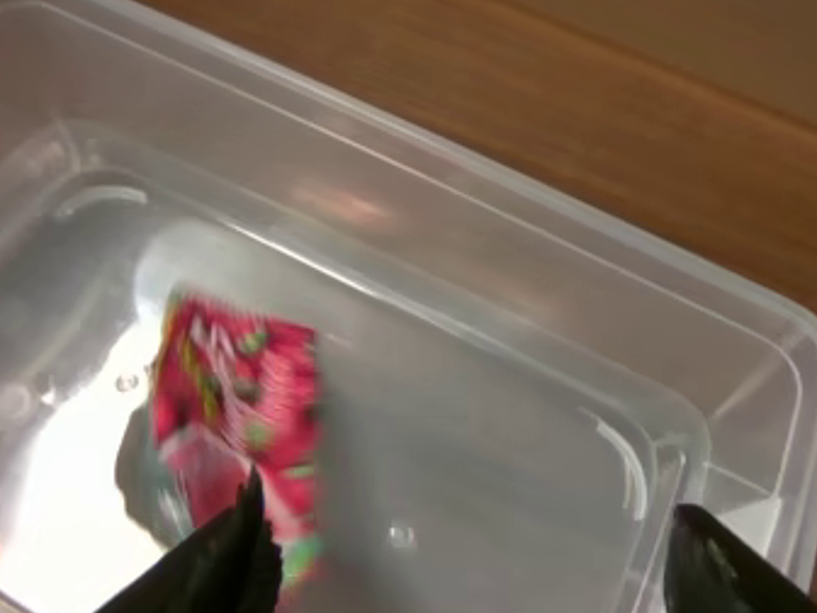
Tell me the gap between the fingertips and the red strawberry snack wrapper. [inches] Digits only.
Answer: 8.5
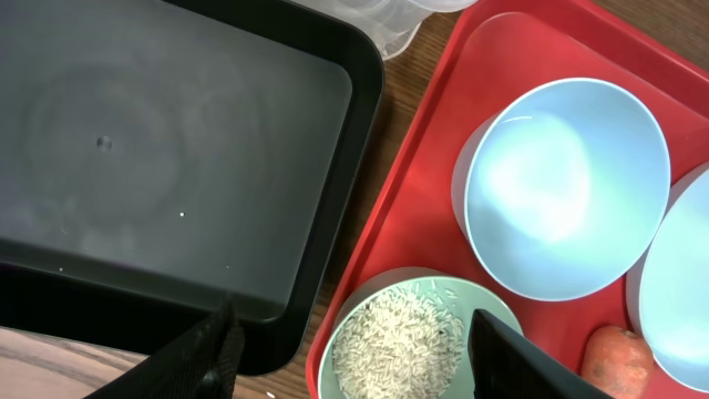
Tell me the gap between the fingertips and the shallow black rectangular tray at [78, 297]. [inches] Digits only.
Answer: 7.6
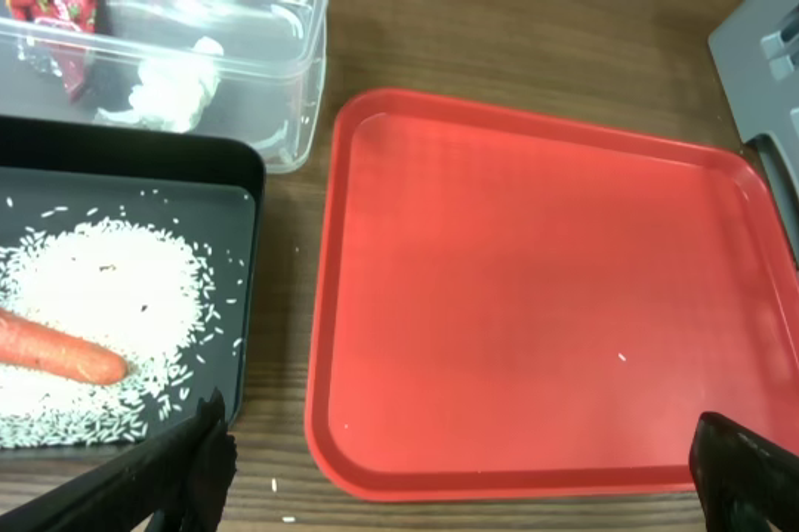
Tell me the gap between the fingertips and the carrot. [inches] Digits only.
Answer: 10.6
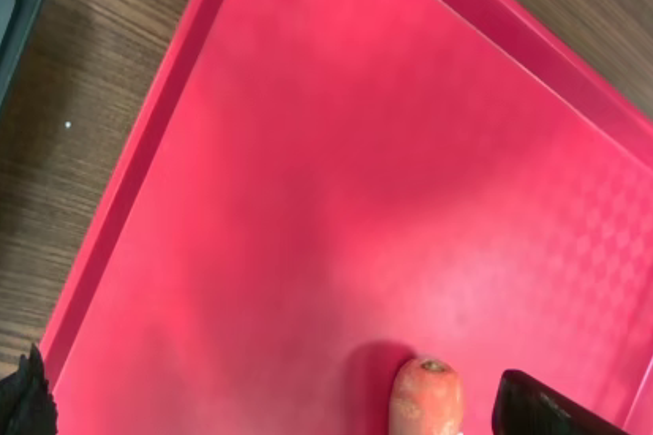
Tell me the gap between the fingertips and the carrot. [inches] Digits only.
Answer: 6.8
